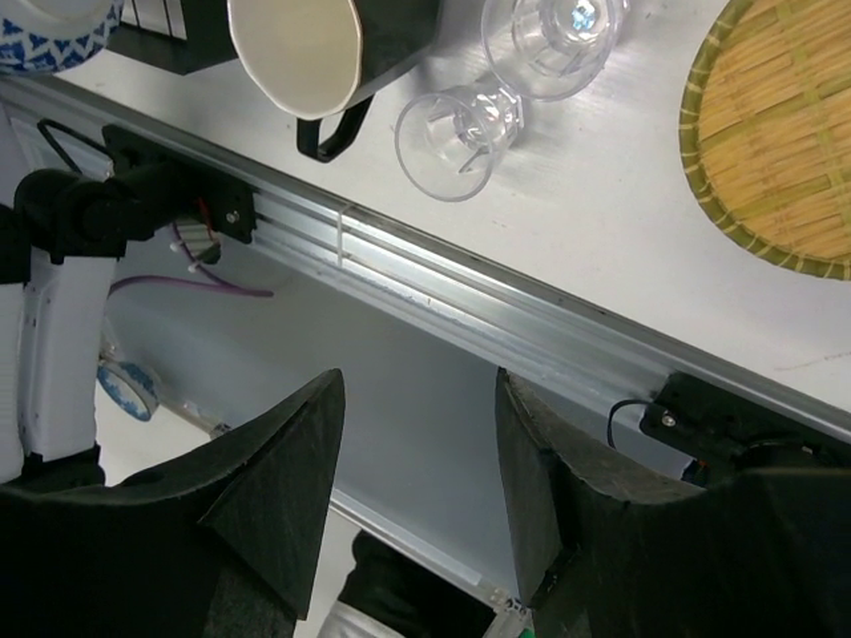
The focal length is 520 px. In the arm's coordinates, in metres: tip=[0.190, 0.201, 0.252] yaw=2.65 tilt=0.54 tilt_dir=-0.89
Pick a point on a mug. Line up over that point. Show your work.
Mug: pixel (321, 56)
Spot straight below the gripper: (623, 127)
Offset right in the picture ≈ -0.141 m
Offset up in the picture ≈ 0.045 m
Picture right, in the arm's axes = (cos(yaw), sin(yaw)) = (cos(2.65), sin(2.65)) = (-0.882, 0.472)
Picture up, in the arm's axes = (-sin(yaw), cos(yaw)) = (-0.472, -0.882)
Move = offset right · picture right + offset up · picture up = -0.141 · (-0.882, 0.472) + 0.045 · (-0.472, -0.882) = (0.103, -0.106) m
Goal = tip + move = (0.190, 0.201) + (0.103, -0.106) = (0.293, 0.095) m
Length of the move = √(0.103² + (-0.106)²) = 0.148 m
Lined up before moving (within 0.02 m)? 0.148 ≥ 0.02, so no
